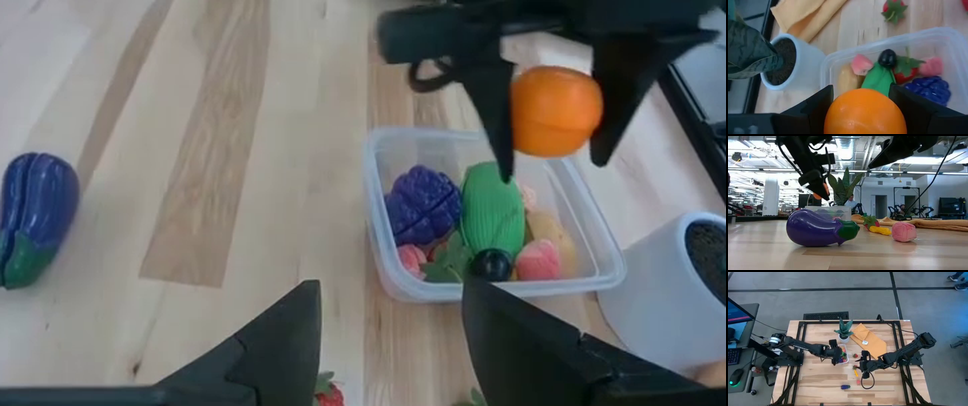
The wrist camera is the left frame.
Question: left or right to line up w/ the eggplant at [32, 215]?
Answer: Easy: left.

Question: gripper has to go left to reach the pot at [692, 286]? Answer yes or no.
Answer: no

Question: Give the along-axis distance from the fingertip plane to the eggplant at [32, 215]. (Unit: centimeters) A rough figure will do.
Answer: 11 cm or so.

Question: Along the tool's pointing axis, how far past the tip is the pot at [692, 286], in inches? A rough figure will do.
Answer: 6 in or so.

